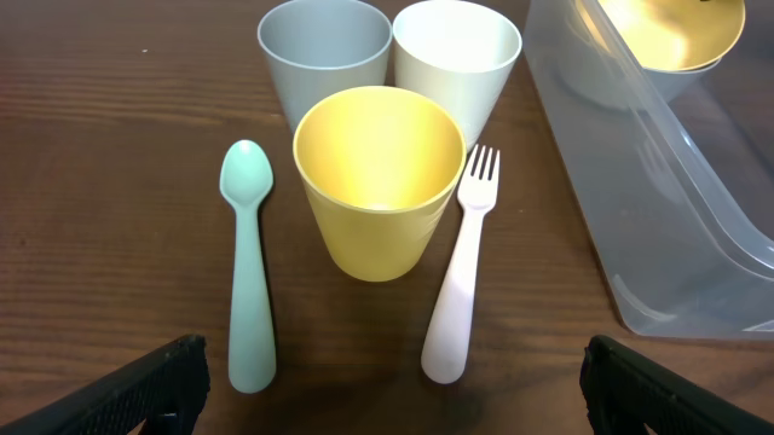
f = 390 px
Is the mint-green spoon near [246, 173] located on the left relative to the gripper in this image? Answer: yes
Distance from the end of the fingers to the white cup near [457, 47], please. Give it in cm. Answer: 22.6
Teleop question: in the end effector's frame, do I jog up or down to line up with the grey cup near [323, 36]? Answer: up
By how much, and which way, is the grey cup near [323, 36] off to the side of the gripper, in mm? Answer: left by 42
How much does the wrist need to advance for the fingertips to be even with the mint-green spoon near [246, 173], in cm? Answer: 16.6
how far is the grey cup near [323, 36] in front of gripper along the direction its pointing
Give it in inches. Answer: 8.1
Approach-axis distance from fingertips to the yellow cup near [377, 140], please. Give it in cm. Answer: 13.4
